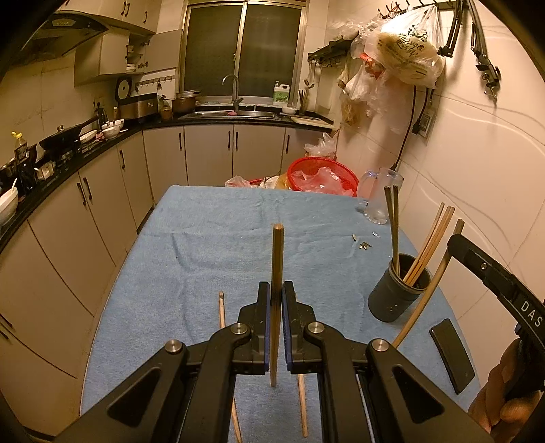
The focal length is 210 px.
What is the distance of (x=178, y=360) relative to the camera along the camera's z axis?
0.197 feet

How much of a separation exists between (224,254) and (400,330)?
1.202 feet

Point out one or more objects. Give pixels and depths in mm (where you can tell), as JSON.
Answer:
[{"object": "flat black phone", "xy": [451, 354]}, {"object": "blue-covered bench", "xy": [211, 245], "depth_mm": 414}]

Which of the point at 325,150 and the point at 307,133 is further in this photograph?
the point at 307,133

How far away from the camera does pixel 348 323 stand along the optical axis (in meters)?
0.307

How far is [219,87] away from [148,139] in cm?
87.9

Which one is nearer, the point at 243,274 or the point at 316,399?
the point at 316,399

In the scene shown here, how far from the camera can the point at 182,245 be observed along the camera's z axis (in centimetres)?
40.2

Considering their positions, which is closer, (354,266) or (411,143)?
(354,266)

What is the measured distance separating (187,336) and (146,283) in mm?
129

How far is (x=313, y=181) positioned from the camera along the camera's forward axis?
78.1 centimetres

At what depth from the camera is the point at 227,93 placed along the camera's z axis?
165.2 cm

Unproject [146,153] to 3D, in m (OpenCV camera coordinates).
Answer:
(-0.988, -0.632, 1.352)

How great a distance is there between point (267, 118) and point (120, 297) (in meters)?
1.433

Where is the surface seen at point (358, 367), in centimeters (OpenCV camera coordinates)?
(3.3, 5.1, 6.3)

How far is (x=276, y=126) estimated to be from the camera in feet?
4.375

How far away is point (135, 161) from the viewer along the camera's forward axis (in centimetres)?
121.7

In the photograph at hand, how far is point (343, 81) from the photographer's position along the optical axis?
0.984 m
